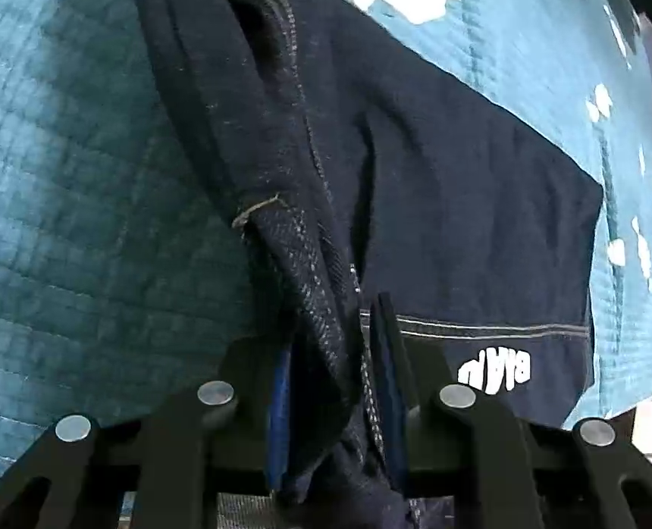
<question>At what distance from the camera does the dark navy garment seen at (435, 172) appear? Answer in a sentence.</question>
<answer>Looking through the camera, the dark navy garment seen at (435, 172) is about 0.246 meters away.</answer>
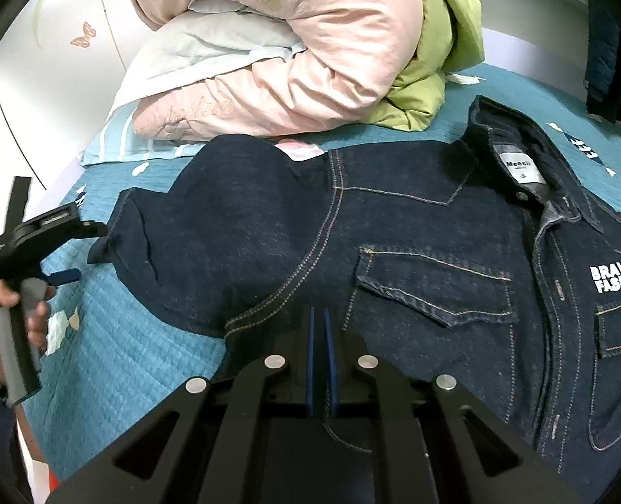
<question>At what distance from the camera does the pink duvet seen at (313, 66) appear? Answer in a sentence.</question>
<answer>Looking through the camera, the pink duvet seen at (313, 66) is about 0.199 meters away.</answer>
